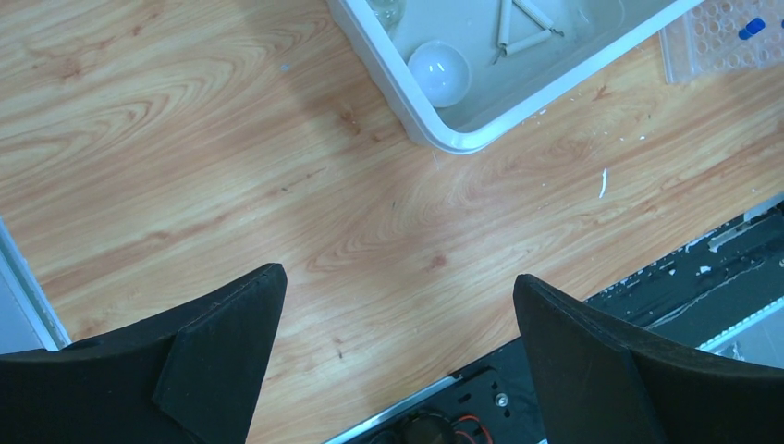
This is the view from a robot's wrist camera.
Q: I want a half-size crop that includes the white triangle. Which half do I discard, left or right?
A: Left.
Q: Moving sideways at a steady speed, the white triangle would exit the picture quickest by heading which way, right or left?
A: Right.
